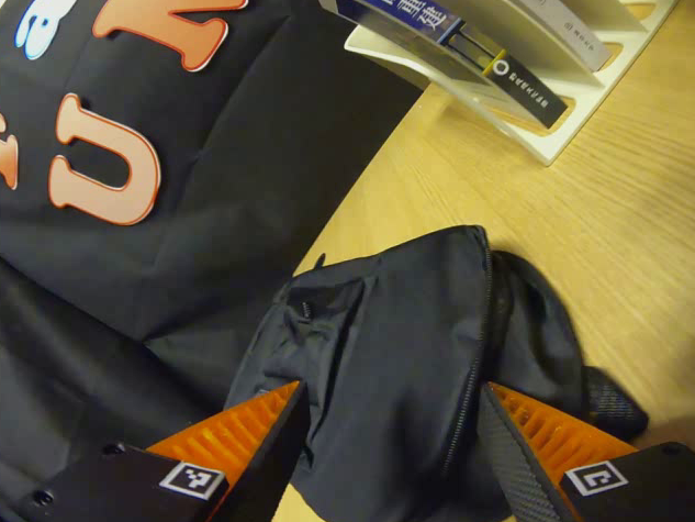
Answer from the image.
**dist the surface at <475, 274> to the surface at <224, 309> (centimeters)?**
84.3

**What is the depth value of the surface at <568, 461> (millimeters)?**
71

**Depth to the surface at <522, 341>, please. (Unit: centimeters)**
15.5

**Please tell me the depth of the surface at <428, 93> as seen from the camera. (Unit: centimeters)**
57.5

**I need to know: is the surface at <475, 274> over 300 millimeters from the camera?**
No

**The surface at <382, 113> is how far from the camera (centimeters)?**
63.4

